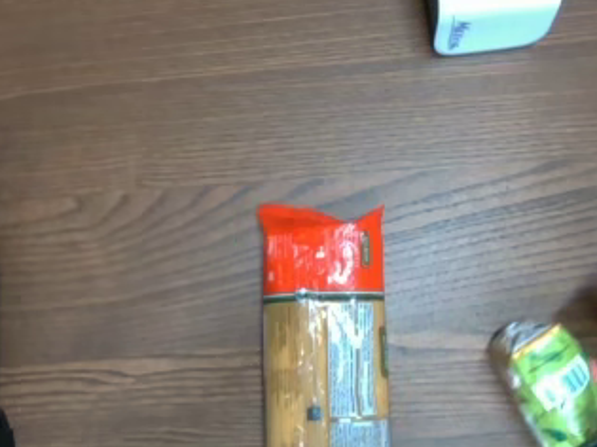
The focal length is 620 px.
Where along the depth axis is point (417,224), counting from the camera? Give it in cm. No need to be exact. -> Roughly 46 centimeters from the viewpoint.
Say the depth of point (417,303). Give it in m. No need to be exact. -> 0.45 meters, roughly.
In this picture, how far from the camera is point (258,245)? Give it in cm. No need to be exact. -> Looks like 46 centimeters.
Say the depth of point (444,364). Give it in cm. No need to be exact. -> I'd say 44 centimeters.
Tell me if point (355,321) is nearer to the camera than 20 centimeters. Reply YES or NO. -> NO
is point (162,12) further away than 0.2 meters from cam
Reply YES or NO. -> YES
